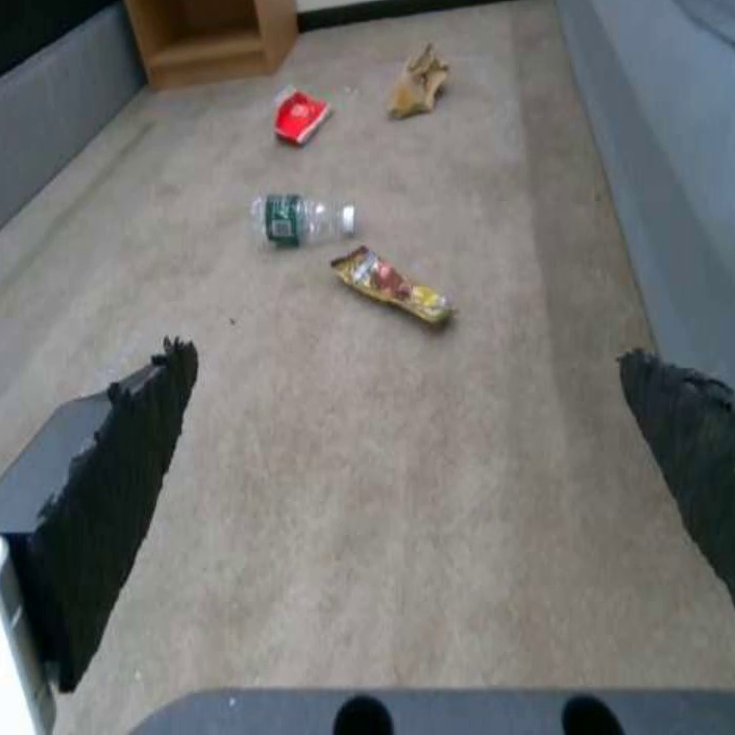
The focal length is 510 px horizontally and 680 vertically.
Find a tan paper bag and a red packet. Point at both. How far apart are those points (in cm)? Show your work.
Tan paper bag: pixel (418, 80), depth ≈ 113.9 cm
Red packet: pixel (300, 117), depth ≈ 113.5 cm
Offset across the image ≈ 27.1 cm
Depth offset = 113.9 − 113.5 = 0.4 cm
Distance = √(offset across the image² + depth offset²) = √(27.1² + 0.4²) = 27.1 cm
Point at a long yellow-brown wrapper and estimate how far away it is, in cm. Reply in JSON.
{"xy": [393, 285], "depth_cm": 72.7}
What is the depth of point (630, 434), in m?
0.53
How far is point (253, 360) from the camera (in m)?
0.69
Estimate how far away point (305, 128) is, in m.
1.11
